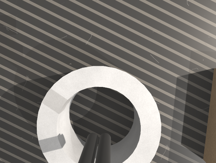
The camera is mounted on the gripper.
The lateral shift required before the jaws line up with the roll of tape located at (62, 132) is 4 centimeters left.
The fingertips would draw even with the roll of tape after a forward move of 3 centimeters.
